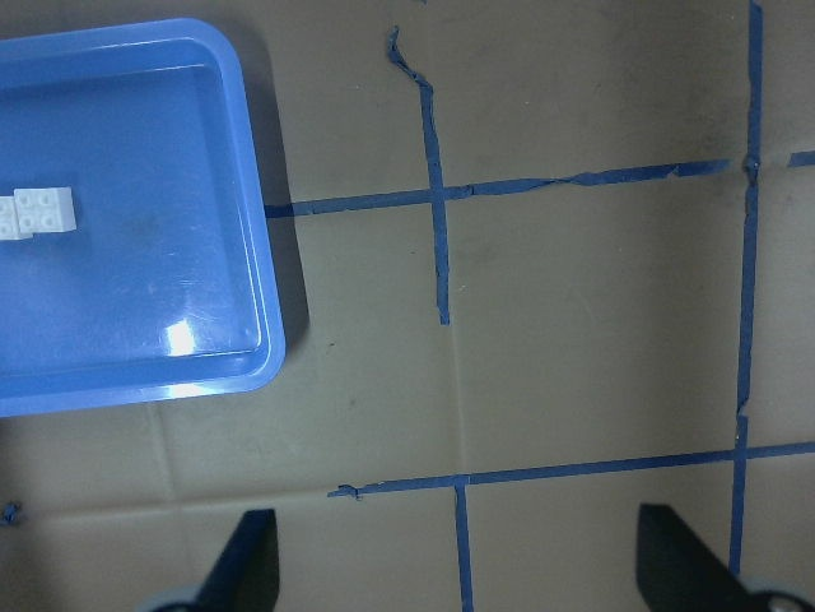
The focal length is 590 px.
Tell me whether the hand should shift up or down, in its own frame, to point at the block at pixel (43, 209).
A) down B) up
B) up
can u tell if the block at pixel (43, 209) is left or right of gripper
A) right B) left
B) left
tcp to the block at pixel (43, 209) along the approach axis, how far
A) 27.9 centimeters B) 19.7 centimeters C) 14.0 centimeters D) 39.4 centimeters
A) 27.9 centimeters
